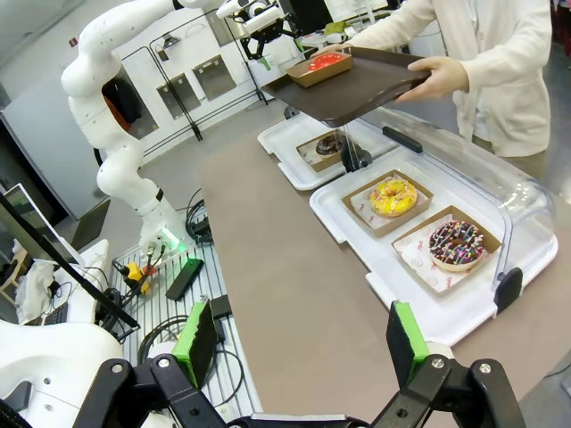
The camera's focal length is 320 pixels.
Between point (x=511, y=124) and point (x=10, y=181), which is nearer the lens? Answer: point (x=511, y=124)
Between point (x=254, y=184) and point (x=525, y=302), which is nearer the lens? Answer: point (x=525, y=302)
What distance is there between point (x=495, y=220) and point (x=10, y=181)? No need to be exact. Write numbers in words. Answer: four thousand seven hundred fifty-two millimetres
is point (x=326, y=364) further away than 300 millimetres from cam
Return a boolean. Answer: true
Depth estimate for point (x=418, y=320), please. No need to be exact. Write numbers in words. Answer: four hundred thirty-three millimetres
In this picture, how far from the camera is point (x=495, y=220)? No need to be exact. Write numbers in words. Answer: four hundred ninety-eight millimetres
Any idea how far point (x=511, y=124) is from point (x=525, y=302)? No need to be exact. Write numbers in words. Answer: four hundred thirty-nine millimetres
